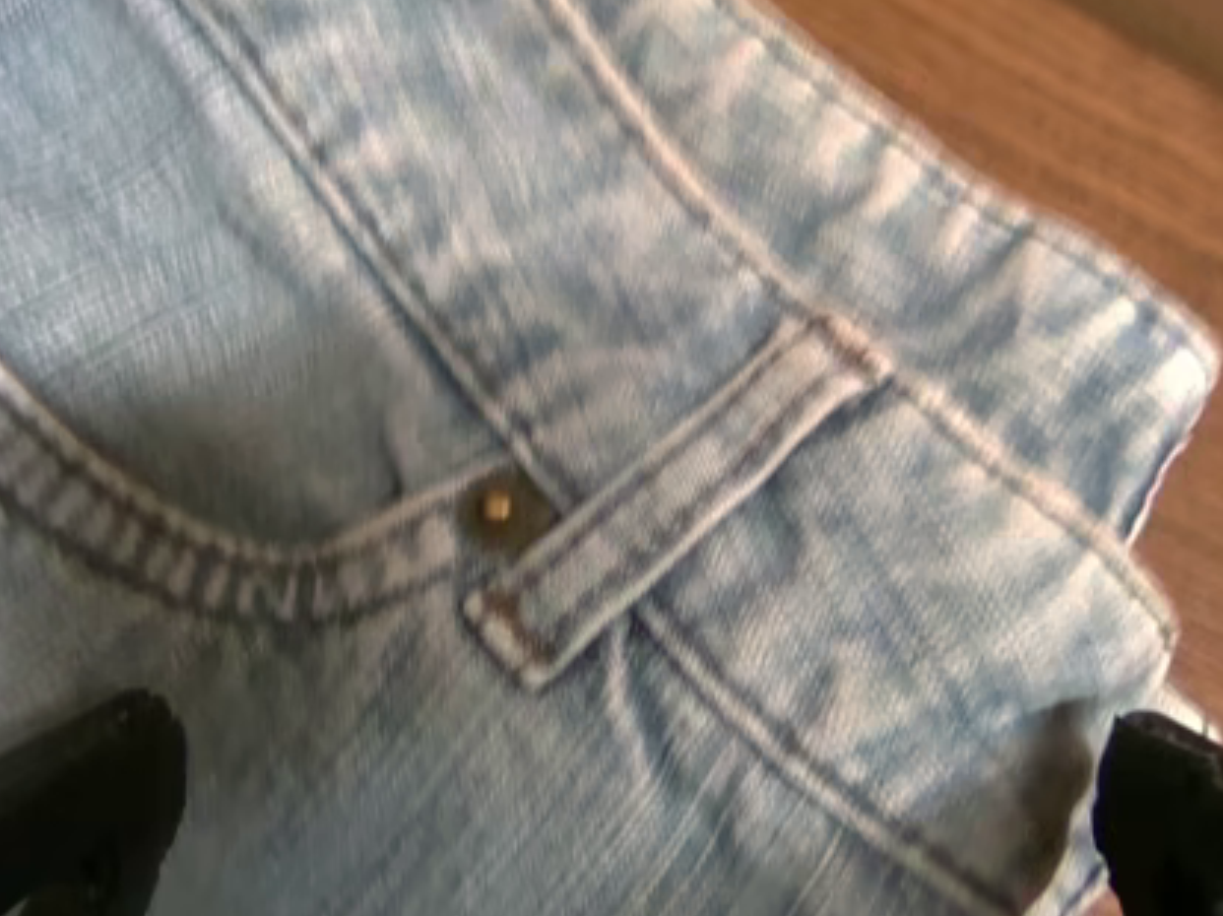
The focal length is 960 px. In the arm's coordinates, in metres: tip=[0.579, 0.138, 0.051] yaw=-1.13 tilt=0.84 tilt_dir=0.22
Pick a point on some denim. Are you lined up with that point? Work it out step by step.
Denim: pixel (279, 202)
Spot straight below the gripper: (551, 757)
Error right in the image ~ -0.052 m
Error up in the image ~ 0.092 m
Image right, in the arm's axes = (cos(yaw), sin(yaw)) = (cos(-1.13), sin(-1.13)) = (0.427, -0.904)
Image up, in the arm's axes = (-sin(yaw), cos(yaw)) = (0.904, 0.427)
Move = error right * image right + error up * image up = -0.052 * (0.427, -0.904) + 0.092 * (0.904, 0.427) = (0.061, 0.086) m
New position = tip + move = (0.579, 0.138) + (0.061, 0.086) = (0.640, 0.224) m
Length of the move = sqrt(0.061**2 + 0.086**2) = 0.105 m
Lined up (within 0.02 m)? 0.105 >= 0.02, so no
